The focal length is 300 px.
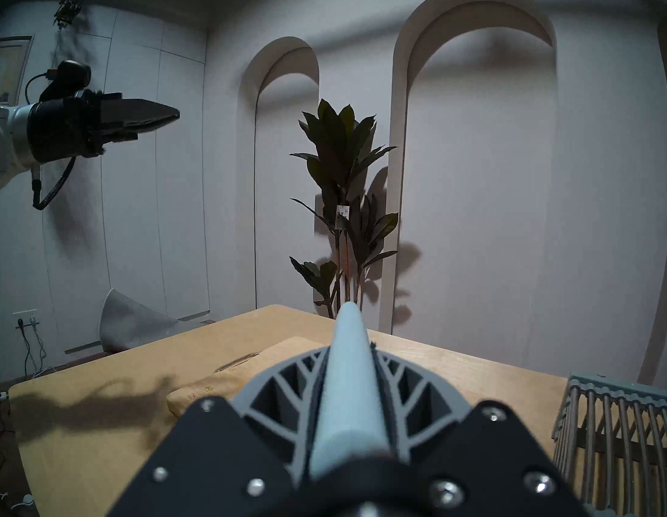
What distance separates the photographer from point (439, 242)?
163.3 centimetres

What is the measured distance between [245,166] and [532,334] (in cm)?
226.3

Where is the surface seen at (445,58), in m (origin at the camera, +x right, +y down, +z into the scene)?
(0.608, -1.108, 1.495)

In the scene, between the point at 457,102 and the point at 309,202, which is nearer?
the point at 457,102

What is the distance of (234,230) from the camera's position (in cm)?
240.4

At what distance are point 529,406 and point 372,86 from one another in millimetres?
1664

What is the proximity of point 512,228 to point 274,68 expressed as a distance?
6.766 feet

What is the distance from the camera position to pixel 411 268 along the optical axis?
1749mm

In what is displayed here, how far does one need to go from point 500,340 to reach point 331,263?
0.999 meters

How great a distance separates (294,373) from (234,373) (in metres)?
0.373

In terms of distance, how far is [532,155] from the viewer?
130.9 centimetres

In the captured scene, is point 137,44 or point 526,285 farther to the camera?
point 137,44

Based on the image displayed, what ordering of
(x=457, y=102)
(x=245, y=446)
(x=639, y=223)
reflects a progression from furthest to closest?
(x=457, y=102)
(x=639, y=223)
(x=245, y=446)

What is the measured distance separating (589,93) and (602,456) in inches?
55.22

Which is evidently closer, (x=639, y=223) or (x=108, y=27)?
(x=639, y=223)

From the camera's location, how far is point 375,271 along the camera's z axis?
5.504 ft

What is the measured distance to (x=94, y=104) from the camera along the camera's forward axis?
0.282m

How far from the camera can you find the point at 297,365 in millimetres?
97

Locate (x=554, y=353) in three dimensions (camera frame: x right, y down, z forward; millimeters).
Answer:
(994, 423, 1172)

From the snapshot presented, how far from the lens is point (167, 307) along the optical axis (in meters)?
2.427

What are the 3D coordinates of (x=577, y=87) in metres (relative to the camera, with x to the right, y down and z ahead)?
(1.011, -0.730, 1.011)

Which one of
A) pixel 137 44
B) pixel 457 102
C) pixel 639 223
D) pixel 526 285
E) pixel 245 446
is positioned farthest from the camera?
pixel 137 44

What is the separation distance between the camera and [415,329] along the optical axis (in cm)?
177.3
